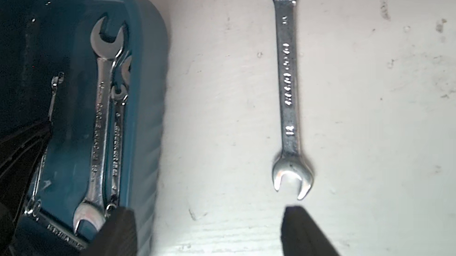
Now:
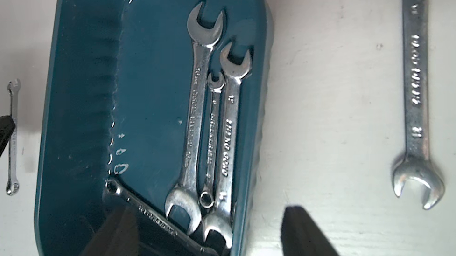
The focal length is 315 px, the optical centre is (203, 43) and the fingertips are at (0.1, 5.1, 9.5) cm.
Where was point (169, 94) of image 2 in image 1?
[75, 109]
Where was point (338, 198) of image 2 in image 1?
[230, 197]
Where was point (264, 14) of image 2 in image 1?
[141, 28]
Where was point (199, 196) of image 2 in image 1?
[105, 209]
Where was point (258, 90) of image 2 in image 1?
[138, 99]
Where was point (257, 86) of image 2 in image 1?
[137, 95]
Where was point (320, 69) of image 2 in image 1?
[211, 78]
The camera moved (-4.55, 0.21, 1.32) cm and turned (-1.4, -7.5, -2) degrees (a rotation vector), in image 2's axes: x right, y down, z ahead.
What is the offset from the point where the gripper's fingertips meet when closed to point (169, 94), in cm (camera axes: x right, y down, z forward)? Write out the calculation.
Match in image 1: (75, 109)
Lens distortion: small
Without the rotation = (75, 109) rotated by (1.4, 7.5, 2) degrees = (119, 95)
Disparity in x = 119 − 169 = -50 px
Pixels from centre = 119 − 203 = -84 px
Depth = (focal length × move right − pixels from centre × move ahead) ÷ disparity = (315 × (-4.55) − (-84) × 1.32) ÷ (-50) = (-1433.25 − (-110.88)) ÷ (-50) = -1322.37 ÷ (-50) = 26.4 cm
Right of the camera ≈ -2.9 cm
Down from the camera ≈ 3.9 cm
From the fingertips = (right, down, depth) − fingertips = (-2.9, 3.9, 26.4) − (0.1, 5.1, 9.5) = (-3.0, -1.2, 16.9) cm
Between the fingers? no
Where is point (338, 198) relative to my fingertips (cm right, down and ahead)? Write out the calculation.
Match in image 1: (230, 197)
Lens distortion: small
Without the rotation = (230, 197) rotated by (1.4, 7.5, 2) degrees = (266, 192)
Disparity in x = 266 − 338 = -72 px
Pixels from centre = 266 − 203 = 63 px
Depth = (focal length × move right − pixels from centre × move ahead) ÷ disparity = (315 × (-4.55) − 63 × 1.32) ÷ (-72) = (-1433.25 − 83.16) ÷ (-72) = -1516.41 ÷ (-72) = 21.1 cm
Right of the camera ≈ 9.0 cm
Down from the camera ≈ 9.6 cm
From the fingertips = (right, down, depth) − fingertips = (9.0, 9.6, 21.1) − (0.1, 5.1, 9.5) = (8.9, 4.5, 11.6) cm
Between the fingers? no
